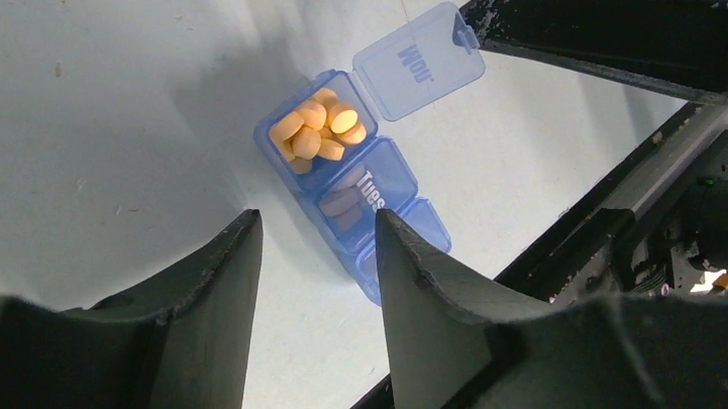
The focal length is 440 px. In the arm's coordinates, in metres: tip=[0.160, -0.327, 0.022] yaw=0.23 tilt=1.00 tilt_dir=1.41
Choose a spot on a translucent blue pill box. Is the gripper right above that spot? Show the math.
Translucent blue pill box: pixel (421, 63)
Where the gripper would land: (312, 221)
Gap right in the picture ~ 0.030 m
Gap up in the picture ~ 0.055 m
Picture right, in the arm's axes = (cos(yaw), sin(yaw)) = (cos(0.23), sin(0.23)) = (0.974, 0.228)
Picture up, in the arm's axes = (-sin(yaw), cos(yaw)) = (-0.228, 0.974)
Move = gap right * picture right + gap up * picture up = 0.030 * (0.974, 0.228) + 0.055 * (-0.228, 0.974) = (0.017, 0.060) m
Goal = tip + move = (0.160, -0.327) + (0.017, 0.060) = (0.177, -0.267) m
Length of the move = sqrt(0.017**2 + 0.060**2) = 0.062 m
Lined up (within 0.02 m)? 0.062 >= 0.02, so no
